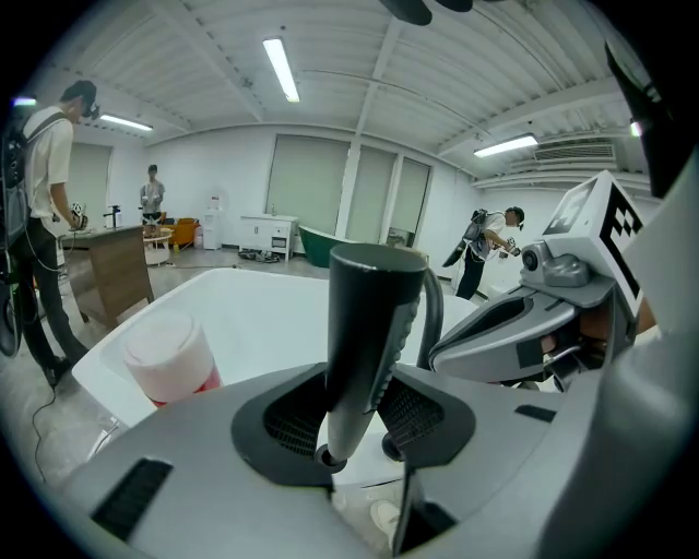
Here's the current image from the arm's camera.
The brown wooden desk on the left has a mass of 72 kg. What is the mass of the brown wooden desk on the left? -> The brown wooden desk has a mass of 72 kg.
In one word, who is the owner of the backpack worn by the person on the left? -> Unknown
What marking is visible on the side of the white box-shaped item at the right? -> It bears a pattern of black squares on a white background.
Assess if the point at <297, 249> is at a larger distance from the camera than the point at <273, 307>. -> yes
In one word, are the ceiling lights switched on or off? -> On
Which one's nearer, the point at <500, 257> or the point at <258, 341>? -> the point at <258, 341>
